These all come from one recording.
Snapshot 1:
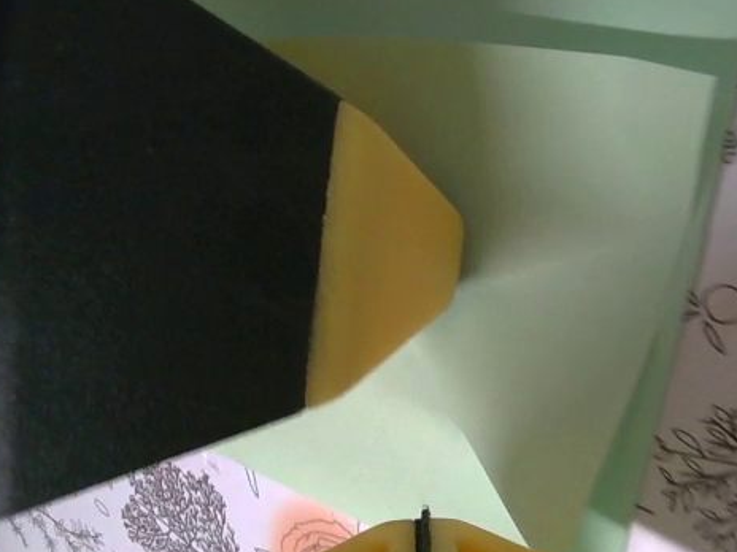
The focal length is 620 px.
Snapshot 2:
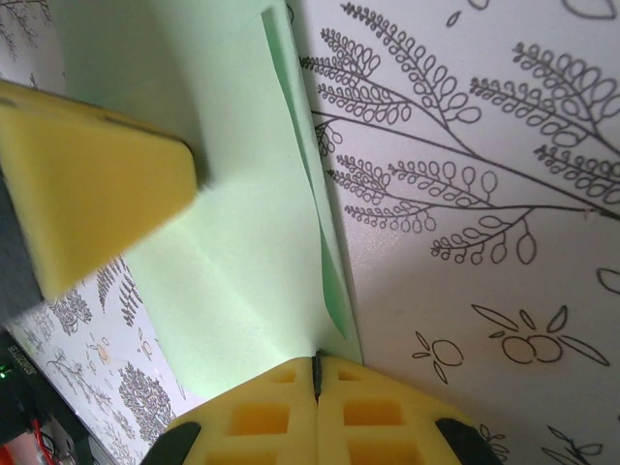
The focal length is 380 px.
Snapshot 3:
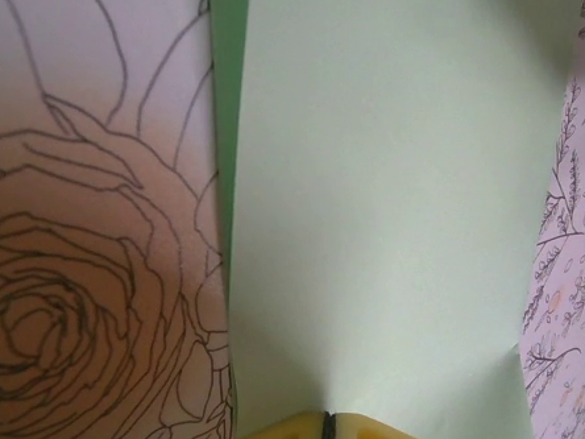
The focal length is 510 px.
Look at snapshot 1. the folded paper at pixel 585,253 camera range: 93 millimeters
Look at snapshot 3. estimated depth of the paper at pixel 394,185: 85 millimeters
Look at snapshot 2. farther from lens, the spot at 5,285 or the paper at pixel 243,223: the paper at pixel 243,223
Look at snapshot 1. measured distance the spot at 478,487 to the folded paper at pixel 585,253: 50 millimeters
